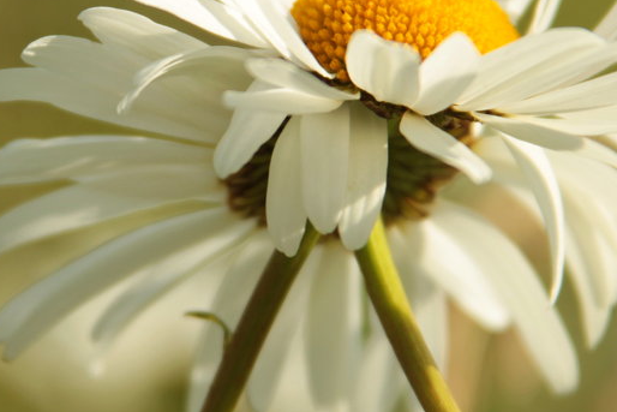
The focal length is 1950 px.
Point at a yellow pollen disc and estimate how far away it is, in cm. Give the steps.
Position in the image: (396, 11)
Endpoints: (292, 11), (499, 7)
Size in the image = sqrt((499 - 292)^2 + (11 - 7)^2) = 207 px
Physical size ≈ 1.3 cm
Distance = focal length * physical size / size in the image = 1950 * 1.3 / 207 = 12.2 cm
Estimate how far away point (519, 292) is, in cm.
13.3
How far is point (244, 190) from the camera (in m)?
0.125
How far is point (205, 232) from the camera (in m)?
0.126
